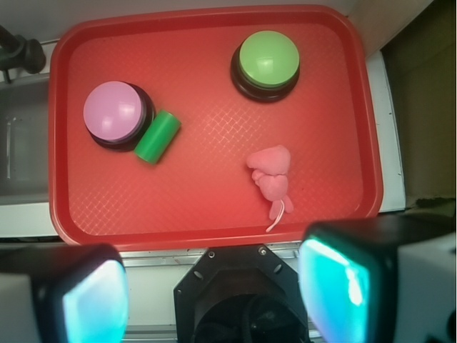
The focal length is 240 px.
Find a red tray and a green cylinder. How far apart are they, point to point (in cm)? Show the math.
Red tray: at (208, 207), depth ≈ 29.0 cm
Green cylinder: at (158, 136), depth ≈ 26.9 cm
Offset across the image ≈ 10.1 cm
Depth offset = 29.0 − 26.9 = 2.1 cm
Straight-line distance = √(offset across the image² + depth offset²) = √(10.1² + 2.1²) = 10.3 cm
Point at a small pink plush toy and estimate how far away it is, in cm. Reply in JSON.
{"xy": [271, 176], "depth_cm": 26.6}
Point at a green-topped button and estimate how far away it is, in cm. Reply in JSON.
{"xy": [268, 63], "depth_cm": 27.3}
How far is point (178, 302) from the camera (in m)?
0.259
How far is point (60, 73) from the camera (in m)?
0.295
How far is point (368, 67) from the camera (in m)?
0.315
